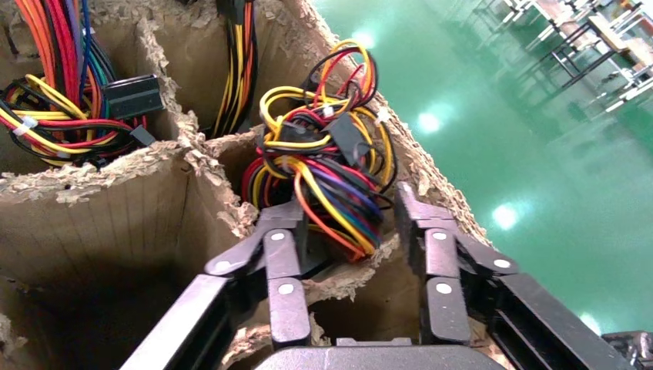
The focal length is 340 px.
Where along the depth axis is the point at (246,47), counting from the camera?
0.221 m.
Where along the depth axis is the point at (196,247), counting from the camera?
0.219 m.
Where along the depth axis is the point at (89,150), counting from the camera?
0.156 m.
